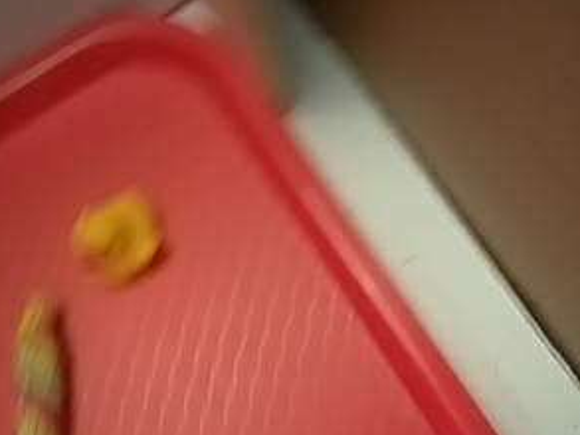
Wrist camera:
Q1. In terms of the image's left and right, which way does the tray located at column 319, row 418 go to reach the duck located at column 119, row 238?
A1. left

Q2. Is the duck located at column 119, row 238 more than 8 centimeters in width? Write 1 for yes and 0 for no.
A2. 0

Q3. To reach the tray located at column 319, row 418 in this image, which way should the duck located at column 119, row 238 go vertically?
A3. down

